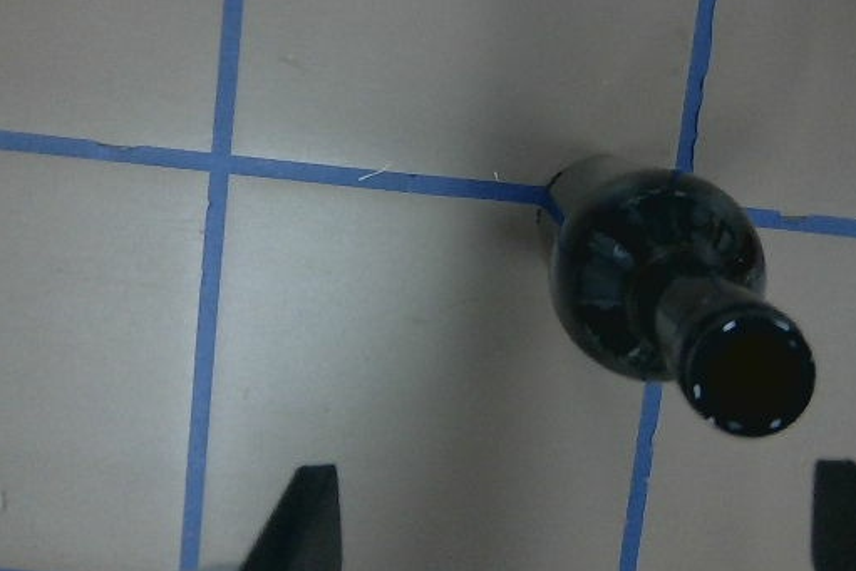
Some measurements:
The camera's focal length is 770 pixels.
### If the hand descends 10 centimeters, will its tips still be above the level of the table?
yes

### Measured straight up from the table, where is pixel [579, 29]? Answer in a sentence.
Pixel [579, 29] is 0.0 centimeters above the table.

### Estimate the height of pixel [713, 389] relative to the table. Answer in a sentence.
Relative to the table, the height of pixel [713, 389] is 24.8 centimeters.

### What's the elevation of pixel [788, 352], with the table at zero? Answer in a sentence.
Pixel [788, 352] is 24.9 centimeters above the table.

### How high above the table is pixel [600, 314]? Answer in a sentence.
Pixel [600, 314] is 16.5 centimeters above the table.

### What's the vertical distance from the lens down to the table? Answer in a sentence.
The camera is 40.7 centimeters above the table.

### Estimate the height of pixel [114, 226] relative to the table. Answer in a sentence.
Pixel [114, 226] is 0.0 centimeters above the table.

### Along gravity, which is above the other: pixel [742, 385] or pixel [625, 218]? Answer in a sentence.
Of pixel [742, 385] and pixel [625, 218], pixel [742, 385] is higher.

